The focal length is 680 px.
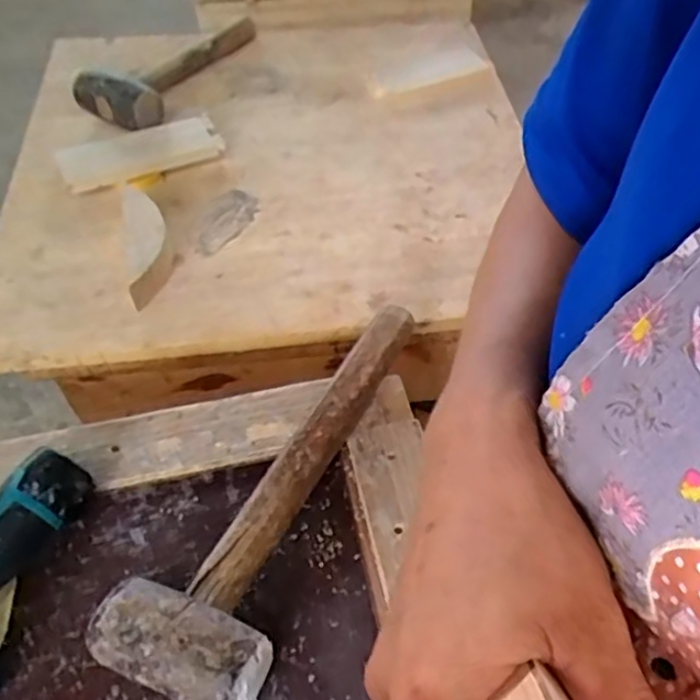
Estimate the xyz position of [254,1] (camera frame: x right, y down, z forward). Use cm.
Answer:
(-18.3, -67.8, 140.3)

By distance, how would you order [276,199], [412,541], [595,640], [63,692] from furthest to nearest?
1. [276,199]
2. [63,692]
3. [412,541]
4. [595,640]

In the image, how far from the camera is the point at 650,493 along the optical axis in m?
0.18

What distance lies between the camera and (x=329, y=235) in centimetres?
76.0

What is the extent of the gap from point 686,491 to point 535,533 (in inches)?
1.69

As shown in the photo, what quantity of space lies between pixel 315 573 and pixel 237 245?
0.41 metres

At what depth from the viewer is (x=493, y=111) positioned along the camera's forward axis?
90.4 cm

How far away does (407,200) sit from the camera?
797 mm

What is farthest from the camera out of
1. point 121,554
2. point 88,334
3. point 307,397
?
point 88,334

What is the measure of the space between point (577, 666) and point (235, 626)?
27.6cm

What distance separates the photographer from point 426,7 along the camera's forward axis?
1.44 meters

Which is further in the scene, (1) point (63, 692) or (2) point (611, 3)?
(1) point (63, 692)

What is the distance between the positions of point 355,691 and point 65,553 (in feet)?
0.76

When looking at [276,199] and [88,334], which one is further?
[276,199]

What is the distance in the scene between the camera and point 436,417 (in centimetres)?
24.3

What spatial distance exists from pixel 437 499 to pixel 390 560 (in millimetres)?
271

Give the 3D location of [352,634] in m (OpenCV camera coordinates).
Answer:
(0.001, 0.192, 0.444)

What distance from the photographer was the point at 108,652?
1.317 feet

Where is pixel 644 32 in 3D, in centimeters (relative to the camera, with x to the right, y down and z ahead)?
(10.9, -11.7, 25.3)

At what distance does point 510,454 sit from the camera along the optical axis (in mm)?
210

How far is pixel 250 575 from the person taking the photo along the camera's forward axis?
44.3cm

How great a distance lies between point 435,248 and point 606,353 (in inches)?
22.26

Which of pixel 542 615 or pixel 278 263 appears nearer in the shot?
pixel 542 615
